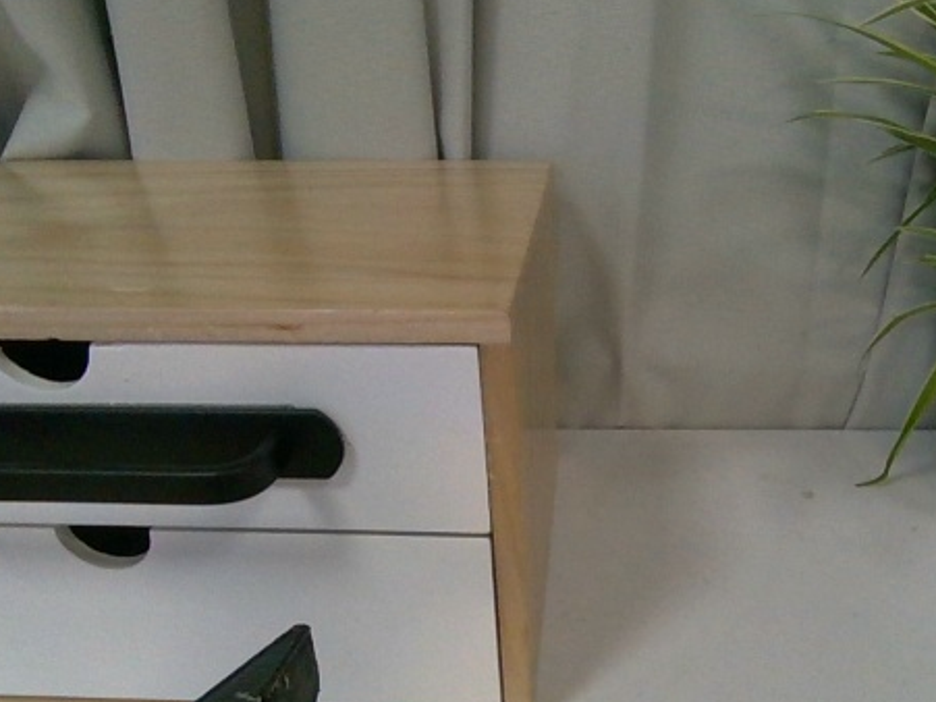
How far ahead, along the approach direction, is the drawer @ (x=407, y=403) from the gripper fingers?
7.6 inches
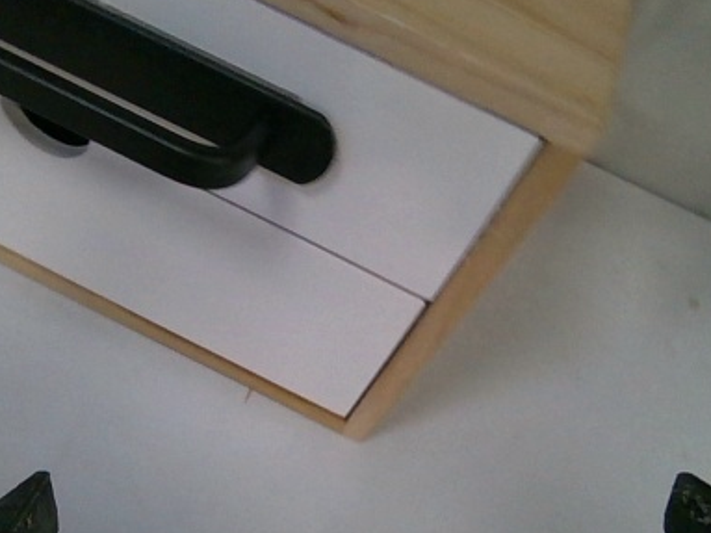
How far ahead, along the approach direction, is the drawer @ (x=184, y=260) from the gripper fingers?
8.1 inches
